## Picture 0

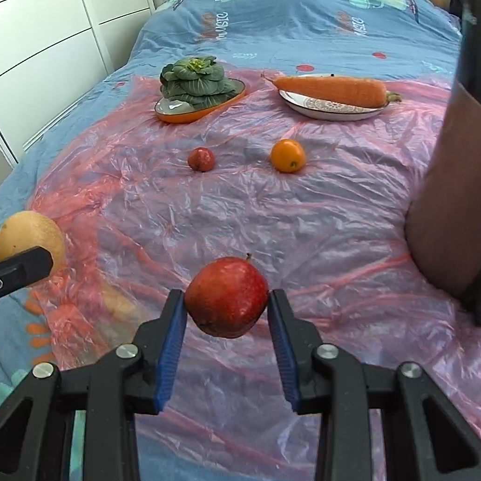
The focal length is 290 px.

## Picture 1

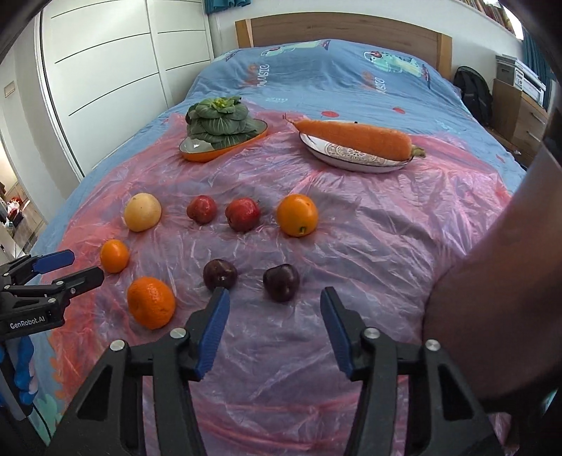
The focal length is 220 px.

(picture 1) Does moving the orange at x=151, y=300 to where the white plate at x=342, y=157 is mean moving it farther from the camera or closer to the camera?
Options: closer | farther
farther
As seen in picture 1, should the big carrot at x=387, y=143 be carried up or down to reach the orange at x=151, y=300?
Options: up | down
down
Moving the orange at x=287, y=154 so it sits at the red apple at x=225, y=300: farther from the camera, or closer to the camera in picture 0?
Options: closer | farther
closer
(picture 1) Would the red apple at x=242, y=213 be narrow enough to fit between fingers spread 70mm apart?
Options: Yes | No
Yes
